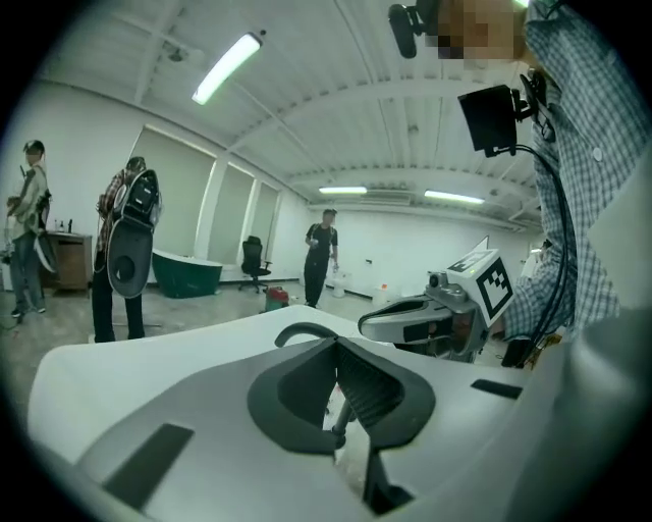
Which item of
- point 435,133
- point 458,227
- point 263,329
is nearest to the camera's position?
point 263,329

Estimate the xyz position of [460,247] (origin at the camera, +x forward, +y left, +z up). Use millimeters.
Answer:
(3405, -3546, 332)

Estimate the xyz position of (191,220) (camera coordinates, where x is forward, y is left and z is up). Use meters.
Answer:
(2.463, 2.828, 0.793)

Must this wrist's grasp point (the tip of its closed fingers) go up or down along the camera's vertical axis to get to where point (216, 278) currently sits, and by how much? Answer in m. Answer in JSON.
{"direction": "down", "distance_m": 0.311}

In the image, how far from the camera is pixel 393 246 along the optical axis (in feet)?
13.799

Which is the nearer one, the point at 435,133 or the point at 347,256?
the point at 435,133

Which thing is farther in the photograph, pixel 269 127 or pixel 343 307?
pixel 343 307

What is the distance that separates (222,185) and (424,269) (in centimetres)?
544.5

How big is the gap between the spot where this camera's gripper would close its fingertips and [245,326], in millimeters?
951

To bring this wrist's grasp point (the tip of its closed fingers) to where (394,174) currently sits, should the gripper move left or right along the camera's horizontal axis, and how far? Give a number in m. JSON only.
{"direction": "right", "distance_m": 1.341}

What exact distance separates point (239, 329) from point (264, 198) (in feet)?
12.730

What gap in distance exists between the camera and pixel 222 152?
2552 mm

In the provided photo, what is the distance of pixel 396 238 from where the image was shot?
4167 mm

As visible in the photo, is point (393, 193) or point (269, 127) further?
point (393, 193)

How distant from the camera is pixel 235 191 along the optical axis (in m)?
3.107

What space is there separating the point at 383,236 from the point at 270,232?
3271 mm

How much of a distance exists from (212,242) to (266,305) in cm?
207.5

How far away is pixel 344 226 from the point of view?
4854 millimetres

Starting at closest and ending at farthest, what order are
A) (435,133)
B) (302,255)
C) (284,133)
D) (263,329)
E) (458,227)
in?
1. (263,329)
2. (435,133)
3. (284,133)
4. (458,227)
5. (302,255)

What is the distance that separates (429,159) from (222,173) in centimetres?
422.4

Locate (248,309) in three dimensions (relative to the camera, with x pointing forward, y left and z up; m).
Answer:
(2.372, 1.387, -0.851)

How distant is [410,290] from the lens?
4007mm

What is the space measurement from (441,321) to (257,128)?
340.2cm

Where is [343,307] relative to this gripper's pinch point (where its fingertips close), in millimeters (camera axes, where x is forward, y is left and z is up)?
(3382, -325, -1068)

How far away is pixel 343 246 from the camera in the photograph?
4858mm

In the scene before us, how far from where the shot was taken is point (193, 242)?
2.574 m

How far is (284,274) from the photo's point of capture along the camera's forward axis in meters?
4.924
